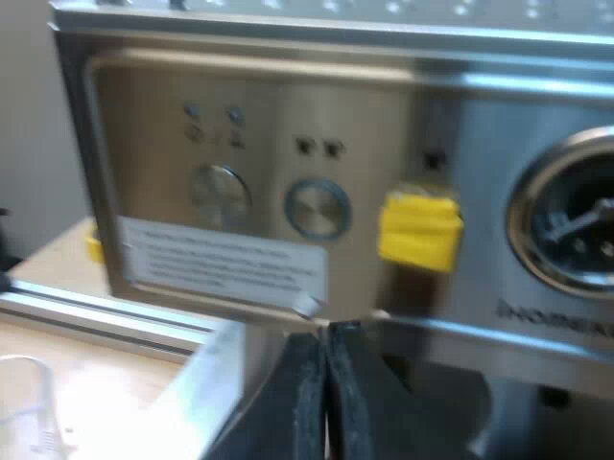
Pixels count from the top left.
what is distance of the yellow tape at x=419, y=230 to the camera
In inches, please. 6.1 inches
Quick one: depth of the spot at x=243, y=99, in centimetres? 15.6 centimetres
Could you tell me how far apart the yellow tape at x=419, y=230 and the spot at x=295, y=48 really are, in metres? 0.056 metres
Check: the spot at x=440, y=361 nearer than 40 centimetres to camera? Yes
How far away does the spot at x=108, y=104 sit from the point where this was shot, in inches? 6.7 inches
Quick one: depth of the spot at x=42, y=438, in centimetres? 40.3 centimetres
